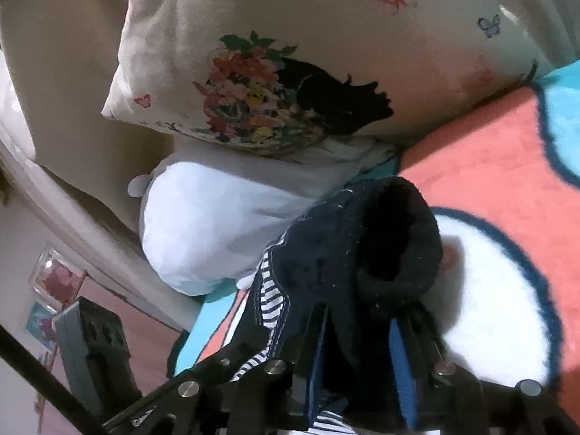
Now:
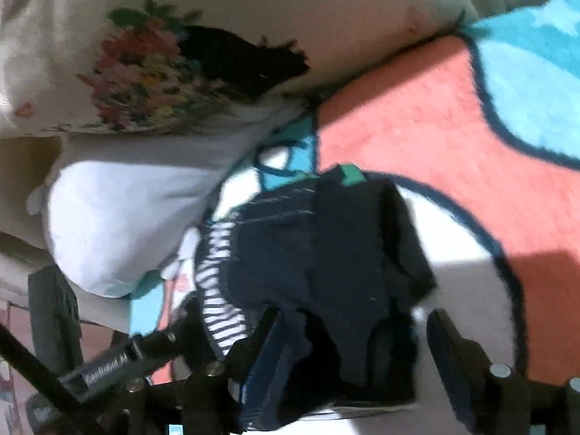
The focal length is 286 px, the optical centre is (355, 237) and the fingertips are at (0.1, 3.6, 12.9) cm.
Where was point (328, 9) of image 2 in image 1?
[400, 56]
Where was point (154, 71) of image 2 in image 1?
[257, 93]
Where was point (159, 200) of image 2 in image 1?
[248, 212]
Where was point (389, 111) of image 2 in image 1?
[460, 153]
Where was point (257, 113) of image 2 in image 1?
[349, 152]
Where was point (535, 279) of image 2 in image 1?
[579, 318]
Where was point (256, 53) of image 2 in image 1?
[343, 90]
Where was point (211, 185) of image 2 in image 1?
[299, 211]
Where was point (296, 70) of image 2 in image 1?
[380, 112]
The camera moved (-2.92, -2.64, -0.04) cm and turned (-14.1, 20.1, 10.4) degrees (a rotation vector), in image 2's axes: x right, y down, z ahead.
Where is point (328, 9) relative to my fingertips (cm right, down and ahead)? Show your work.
In image 1: (400, 56)
Lens distortion: too large to triangulate
Depth ~ 12.4 cm
Right of the camera ~ -1.5 cm
Down from the camera ~ -13.0 cm
From the fingertips = (right, down, depth) - fingertips = (-1.5, -13.0, 12.4) - (0.1, 3.6, 12.9) = (-1.6, -16.6, -0.5) cm
Is that point where the fingertips would close? no
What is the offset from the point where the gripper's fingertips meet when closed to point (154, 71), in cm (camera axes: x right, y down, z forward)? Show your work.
In image 1: (257, 93)
Lens distortion: too large to triangulate
Depth ~ 11.7 cm
Right of the camera ~ -11.9 cm
Down from the camera ~ -9.9 cm
From the fingertips = (right, down, depth) - fingertips = (-11.9, -9.9, 11.7) - (0.1, 3.6, 12.9) = (-12.0, -13.5, -1.2) cm
Is that point where the fingertips would close? no
